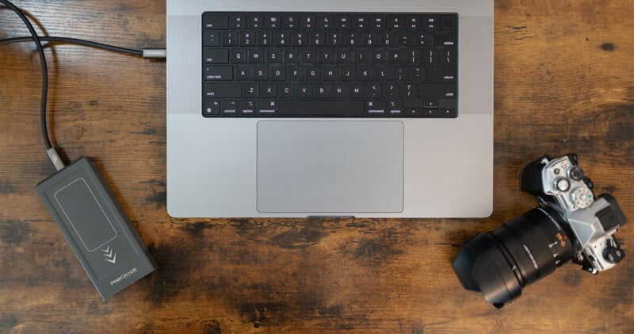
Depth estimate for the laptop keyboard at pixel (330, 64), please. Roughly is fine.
Maybe 58 cm.
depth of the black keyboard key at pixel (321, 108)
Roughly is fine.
Roughly 58 cm from the viewpoint.
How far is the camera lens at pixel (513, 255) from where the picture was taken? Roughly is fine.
That's 54 cm.
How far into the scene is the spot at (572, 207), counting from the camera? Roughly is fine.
Its depth is about 54 cm.
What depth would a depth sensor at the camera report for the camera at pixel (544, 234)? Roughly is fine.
Approximately 54 cm.
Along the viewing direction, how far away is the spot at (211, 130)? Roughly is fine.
Somewhere near 58 cm.
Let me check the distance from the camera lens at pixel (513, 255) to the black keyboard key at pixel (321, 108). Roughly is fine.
Straight line: 25 cm.
